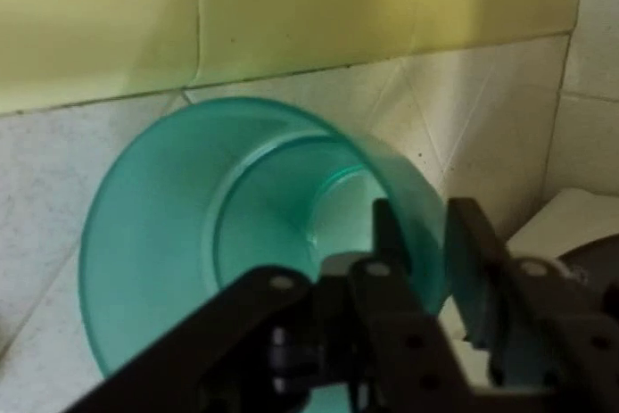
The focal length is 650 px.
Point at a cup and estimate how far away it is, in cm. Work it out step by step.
Pixel: (144, 233)
Edges: (81, 253), (430, 186)
Span in pixels = sqrt((430 - 81)**2 + (253 - 186)**2) = 355 px
True span ~ 10.2 cm
Depth = focal length * true span / span in pixels = 650 * 10.2 / 355 = 18.7 cm
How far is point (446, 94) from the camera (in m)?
0.379
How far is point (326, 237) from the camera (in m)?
0.242
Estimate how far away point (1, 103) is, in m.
0.152
